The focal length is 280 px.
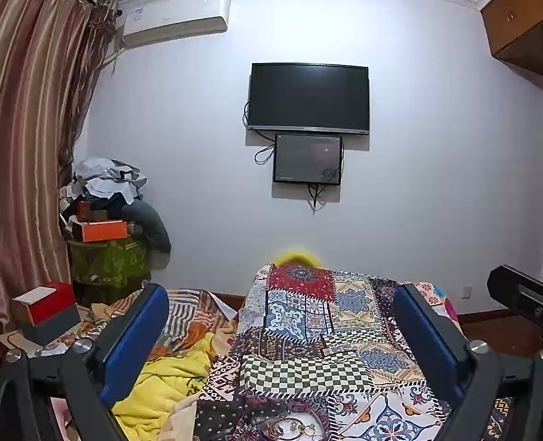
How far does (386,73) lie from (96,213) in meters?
1.977

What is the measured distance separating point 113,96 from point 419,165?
7.328 ft

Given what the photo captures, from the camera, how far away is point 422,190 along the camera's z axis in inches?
63.05

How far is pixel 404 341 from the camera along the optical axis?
29.22 inches

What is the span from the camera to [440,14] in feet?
4.584

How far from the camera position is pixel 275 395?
451 mm

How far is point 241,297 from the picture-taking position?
117.9 centimetres

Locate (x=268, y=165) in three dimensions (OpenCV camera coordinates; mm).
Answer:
(-18, -335, 1705)

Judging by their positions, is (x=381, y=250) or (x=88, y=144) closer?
(x=381, y=250)

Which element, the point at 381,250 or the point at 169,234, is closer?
the point at 381,250

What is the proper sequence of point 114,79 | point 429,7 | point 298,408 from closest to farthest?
point 298,408
point 429,7
point 114,79

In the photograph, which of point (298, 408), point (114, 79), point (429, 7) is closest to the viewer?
point (298, 408)

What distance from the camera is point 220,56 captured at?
165.2cm

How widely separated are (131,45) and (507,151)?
2969 mm

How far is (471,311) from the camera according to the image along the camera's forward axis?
5.450 ft

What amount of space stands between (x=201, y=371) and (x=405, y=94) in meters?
1.812

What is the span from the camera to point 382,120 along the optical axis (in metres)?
1.578

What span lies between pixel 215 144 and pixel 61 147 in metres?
1.165

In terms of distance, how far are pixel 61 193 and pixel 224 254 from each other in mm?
1240

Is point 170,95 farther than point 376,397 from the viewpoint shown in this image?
Yes

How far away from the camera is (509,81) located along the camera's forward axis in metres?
1.388

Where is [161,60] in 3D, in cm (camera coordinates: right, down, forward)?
(-81.3, -114.9, 170.8)

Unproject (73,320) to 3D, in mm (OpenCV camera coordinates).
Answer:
(-833, 430, 926)
